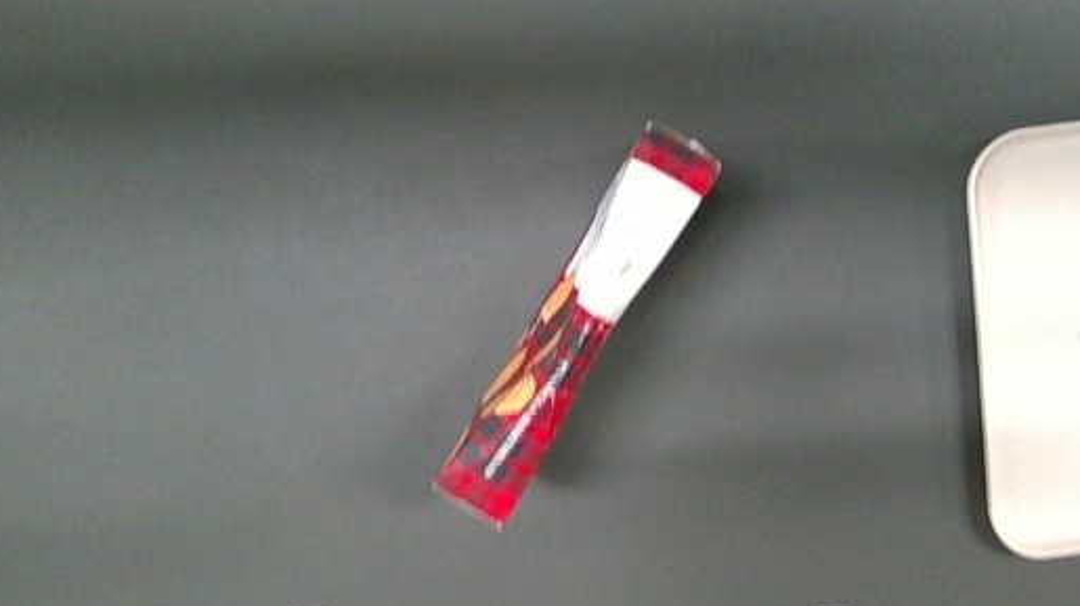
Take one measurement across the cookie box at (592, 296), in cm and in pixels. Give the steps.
Physical size ≈ 21.2 cm
Opposite edges: (463, 509), (690, 138)
Size in the image = √((690 − 463)² + (509 − 138)²) = 435 px
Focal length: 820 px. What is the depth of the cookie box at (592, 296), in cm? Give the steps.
Distance = focal length × physical size ÷ size in the image = 820 × 21.2 ÷ 435 = 40.0 cm
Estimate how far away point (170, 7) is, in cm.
46.4
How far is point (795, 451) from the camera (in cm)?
50.9
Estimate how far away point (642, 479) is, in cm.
51.0
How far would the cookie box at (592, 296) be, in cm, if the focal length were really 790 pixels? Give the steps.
Distance = focal length × physical size ÷ size in the image = 790 × 21.2 ÷ 435 = 38.5 cm
